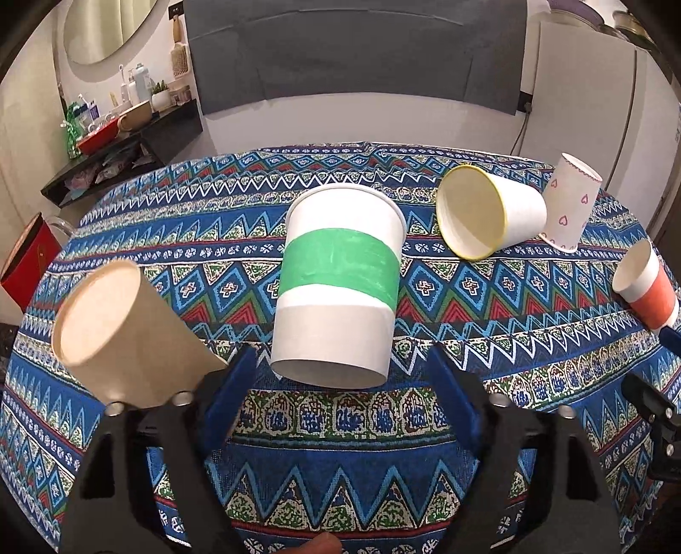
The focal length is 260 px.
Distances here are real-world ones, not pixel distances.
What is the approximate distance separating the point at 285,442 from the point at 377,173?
0.889 ft

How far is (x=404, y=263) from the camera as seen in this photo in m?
0.19

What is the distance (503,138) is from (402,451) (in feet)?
3.68

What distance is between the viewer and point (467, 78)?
24.63 inches

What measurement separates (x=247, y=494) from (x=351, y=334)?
0.10 m

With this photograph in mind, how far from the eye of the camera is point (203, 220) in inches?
9.48

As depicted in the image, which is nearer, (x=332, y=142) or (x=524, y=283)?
(x=524, y=283)

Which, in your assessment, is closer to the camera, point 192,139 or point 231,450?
point 231,450

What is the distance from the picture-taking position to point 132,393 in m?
0.06

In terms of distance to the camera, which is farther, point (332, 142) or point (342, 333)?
point (332, 142)

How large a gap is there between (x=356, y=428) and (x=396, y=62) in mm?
916

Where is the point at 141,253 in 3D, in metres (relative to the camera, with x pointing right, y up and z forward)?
(-0.203, 0.026, 0.213)

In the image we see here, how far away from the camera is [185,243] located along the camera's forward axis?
0.714 feet

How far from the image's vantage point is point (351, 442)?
0.373ft

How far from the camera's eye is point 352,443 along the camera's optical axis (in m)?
0.11

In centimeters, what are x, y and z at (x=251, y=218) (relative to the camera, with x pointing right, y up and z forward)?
(-8.3, 5.7, 23.5)

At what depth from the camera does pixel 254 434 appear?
0.12m

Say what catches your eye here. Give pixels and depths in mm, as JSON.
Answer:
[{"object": "patterned tablecloth", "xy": [341, 482], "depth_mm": 100}, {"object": "green-banded white paper cup", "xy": [337, 283], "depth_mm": 107}]
